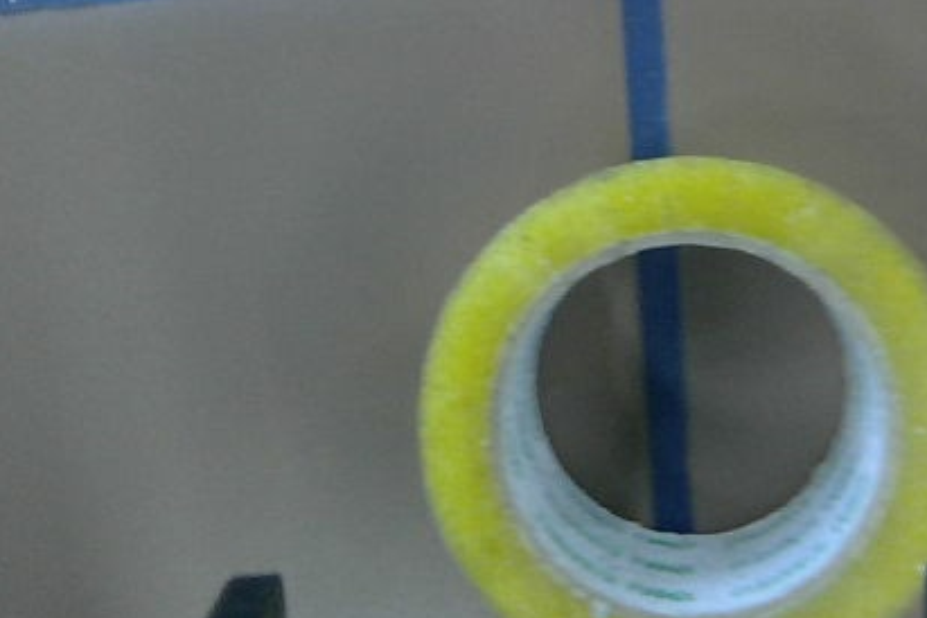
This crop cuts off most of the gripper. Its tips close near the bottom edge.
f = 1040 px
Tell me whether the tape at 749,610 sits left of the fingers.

No

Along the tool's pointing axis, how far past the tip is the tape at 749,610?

Approx. 49 mm

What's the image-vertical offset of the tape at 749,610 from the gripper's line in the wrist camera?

Down 26 mm

